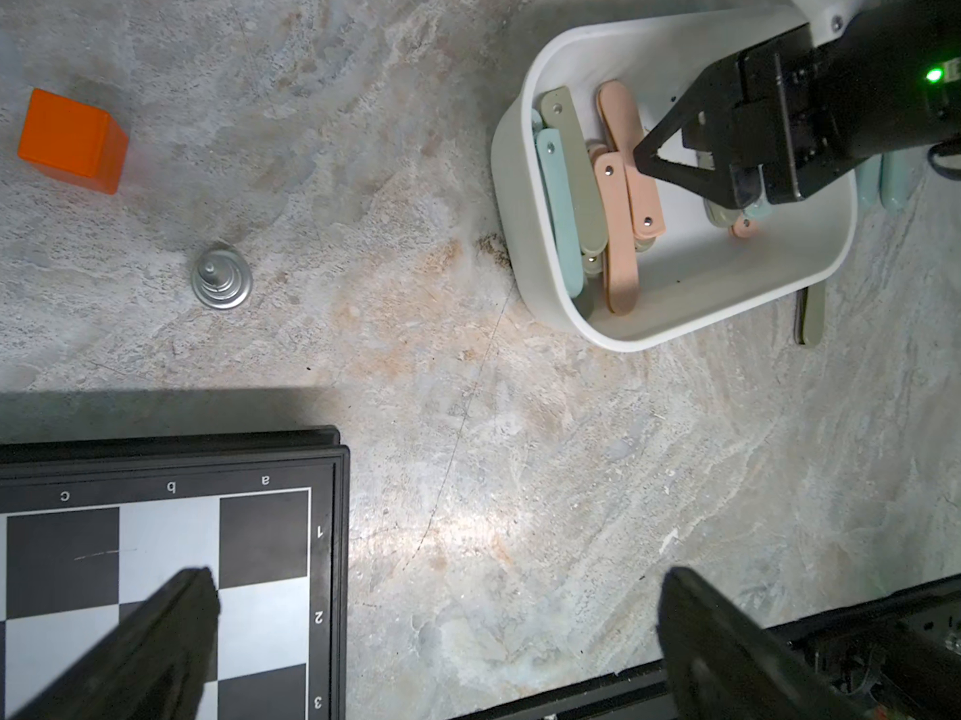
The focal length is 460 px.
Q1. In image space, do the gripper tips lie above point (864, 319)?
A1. no

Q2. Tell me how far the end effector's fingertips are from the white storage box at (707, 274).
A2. 333 mm

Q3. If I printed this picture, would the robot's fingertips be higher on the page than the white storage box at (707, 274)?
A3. no

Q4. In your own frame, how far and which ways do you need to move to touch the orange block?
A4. left by 154 mm, up by 70 mm, forward by 147 mm

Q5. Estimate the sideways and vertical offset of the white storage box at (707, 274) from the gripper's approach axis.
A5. right by 207 mm, down by 30 mm

